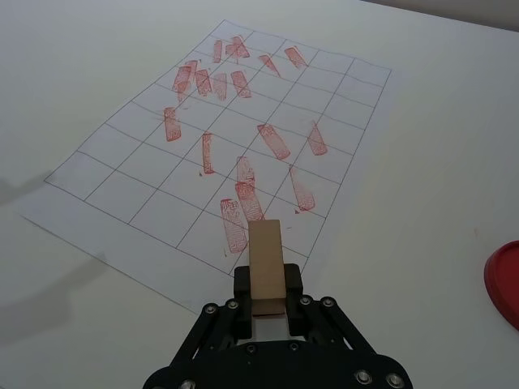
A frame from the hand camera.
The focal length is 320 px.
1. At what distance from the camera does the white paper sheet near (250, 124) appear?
0.256 m.
